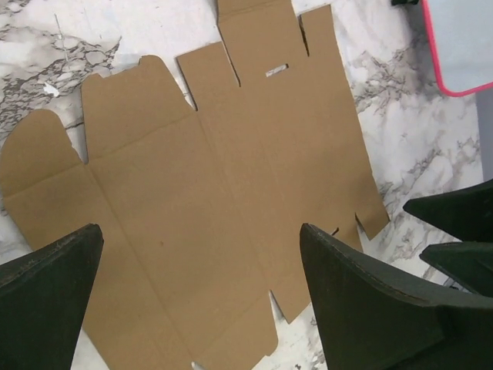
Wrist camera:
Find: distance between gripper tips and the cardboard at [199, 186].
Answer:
4.4 in
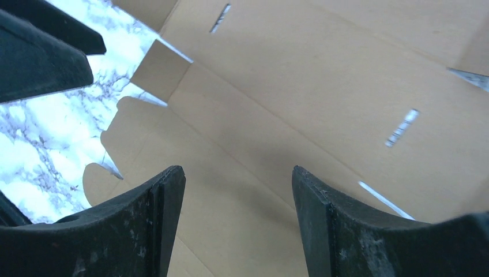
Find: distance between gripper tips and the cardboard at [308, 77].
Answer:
3.9 in
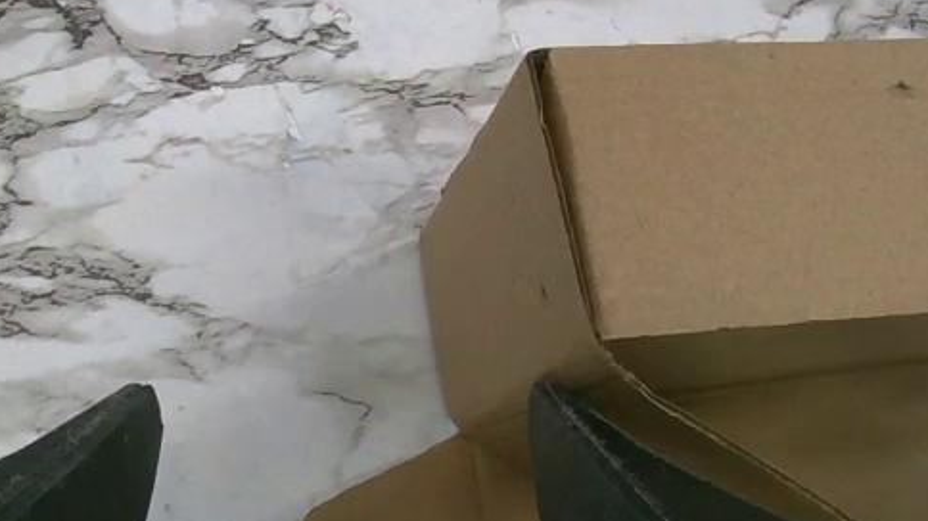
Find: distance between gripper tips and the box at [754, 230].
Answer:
2.9 in
